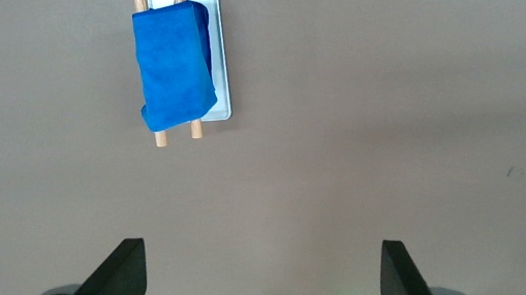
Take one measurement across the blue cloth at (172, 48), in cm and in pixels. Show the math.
Actual span ~ 14.8 cm
Endpoints: (169, 6), (180, 123)
Span in the image = sqrt((180 - 169)**2 + (123 - 6)**2) = 118 px
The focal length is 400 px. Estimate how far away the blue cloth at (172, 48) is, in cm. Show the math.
Distance = focal length * actual span / span in the image = 400 * 14.8 / 118 = 50.2 cm
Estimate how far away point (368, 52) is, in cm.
61.7
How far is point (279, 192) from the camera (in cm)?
67.1
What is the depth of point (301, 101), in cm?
63.7
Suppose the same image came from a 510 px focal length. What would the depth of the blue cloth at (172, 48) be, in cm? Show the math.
Distance = focal length * actual span / span in the image = 510 * 14.8 / 118 = 64.0 cm
